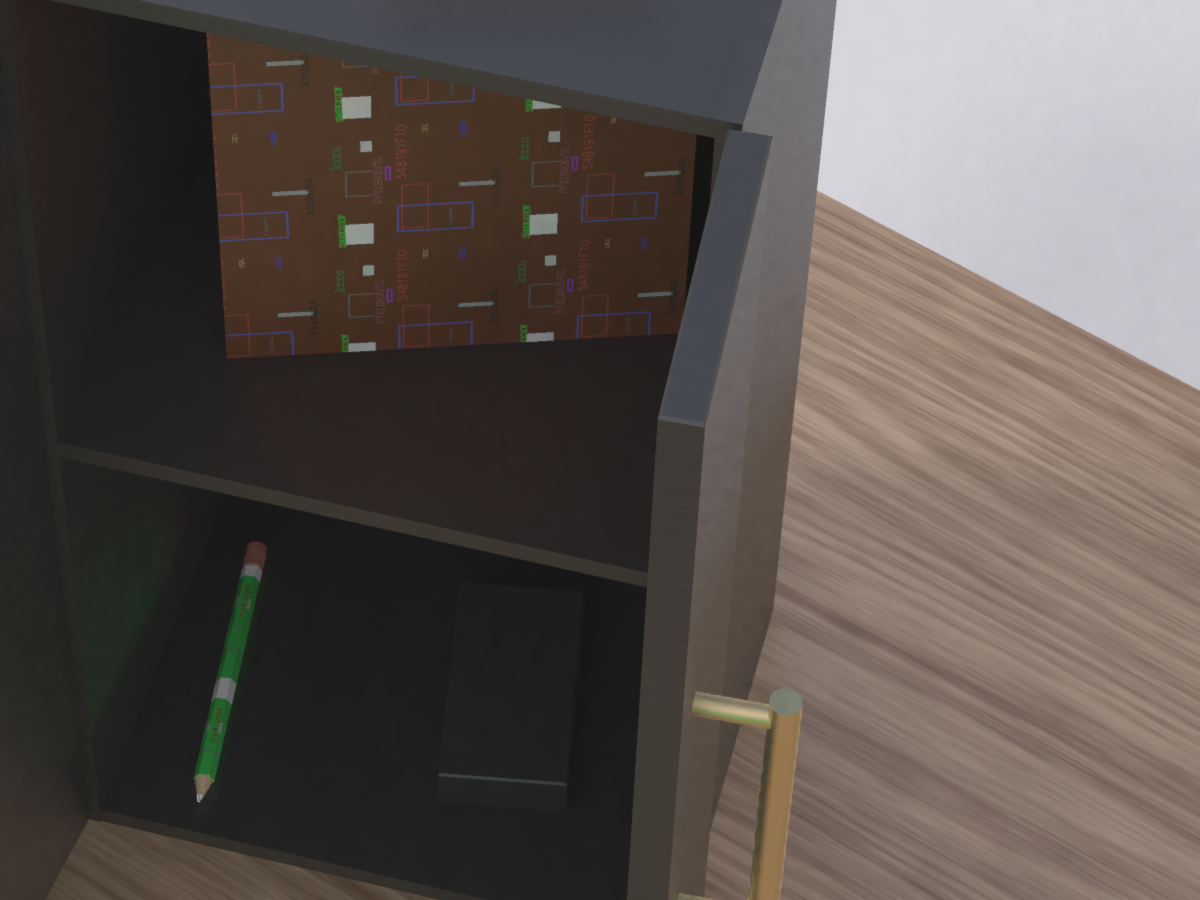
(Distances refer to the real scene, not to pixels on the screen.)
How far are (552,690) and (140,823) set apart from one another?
0.575ft

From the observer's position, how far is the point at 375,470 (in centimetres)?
151.1

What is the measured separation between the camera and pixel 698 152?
1576mm

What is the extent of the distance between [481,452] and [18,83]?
0.240 m

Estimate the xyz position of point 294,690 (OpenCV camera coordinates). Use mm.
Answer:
(-126, 99, 1740)

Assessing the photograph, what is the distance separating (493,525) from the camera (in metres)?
1.497

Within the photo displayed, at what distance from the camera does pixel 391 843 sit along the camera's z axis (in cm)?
169.5

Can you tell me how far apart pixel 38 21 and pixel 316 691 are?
0.440 m

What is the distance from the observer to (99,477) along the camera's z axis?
1.584 meters

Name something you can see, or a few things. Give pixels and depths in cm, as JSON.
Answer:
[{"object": "pencil", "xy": [229, 667], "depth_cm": 173.6}]

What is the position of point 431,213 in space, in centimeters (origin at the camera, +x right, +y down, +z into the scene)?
(-6.0, -8.4, 148.9)

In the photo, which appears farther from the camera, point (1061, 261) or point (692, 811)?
point (1061, 261)

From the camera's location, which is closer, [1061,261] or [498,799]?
[498,799]

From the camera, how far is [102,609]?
1.633 metres

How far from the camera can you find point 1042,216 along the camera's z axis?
285.5 cm

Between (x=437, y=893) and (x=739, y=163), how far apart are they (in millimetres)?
490

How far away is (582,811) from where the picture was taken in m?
1.707

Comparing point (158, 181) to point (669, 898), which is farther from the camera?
point (158, 181)
